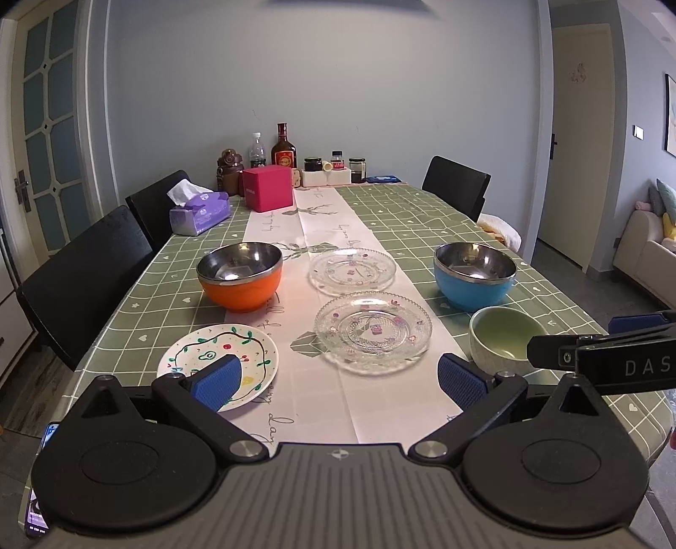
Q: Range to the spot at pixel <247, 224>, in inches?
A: 31.3in
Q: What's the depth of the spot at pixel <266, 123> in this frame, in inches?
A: 43.7in
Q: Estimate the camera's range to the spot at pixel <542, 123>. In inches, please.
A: 48.9in
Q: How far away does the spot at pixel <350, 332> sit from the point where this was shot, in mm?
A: 406mm
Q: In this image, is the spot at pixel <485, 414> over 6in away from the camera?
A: no
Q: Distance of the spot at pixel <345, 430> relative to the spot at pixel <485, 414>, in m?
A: 0.231m
